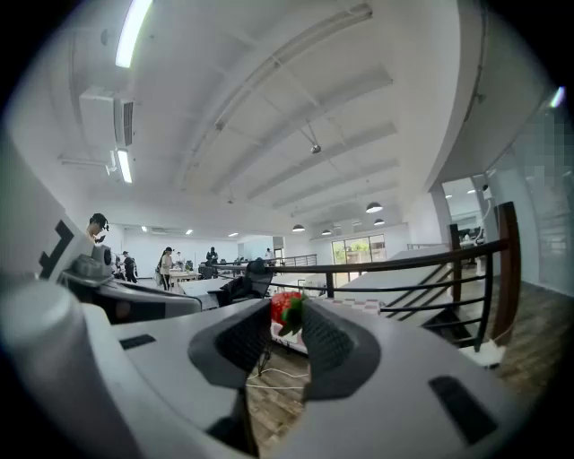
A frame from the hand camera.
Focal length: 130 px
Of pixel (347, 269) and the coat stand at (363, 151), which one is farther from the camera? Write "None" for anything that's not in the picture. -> None
How far off is the strawberry at (283, 308) from whoever took this picture (m)? Write "None" for anything that's not in the picture. -> 0.10
